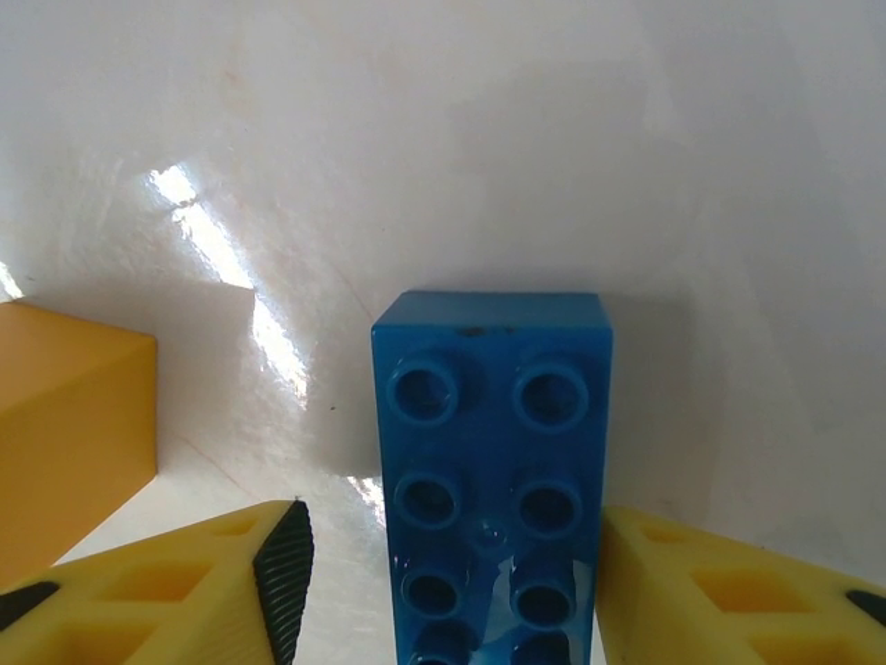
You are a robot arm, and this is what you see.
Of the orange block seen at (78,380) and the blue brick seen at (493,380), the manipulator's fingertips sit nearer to the blue brick.
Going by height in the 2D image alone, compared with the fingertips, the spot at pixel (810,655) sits lower.
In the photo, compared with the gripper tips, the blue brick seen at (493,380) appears higher.
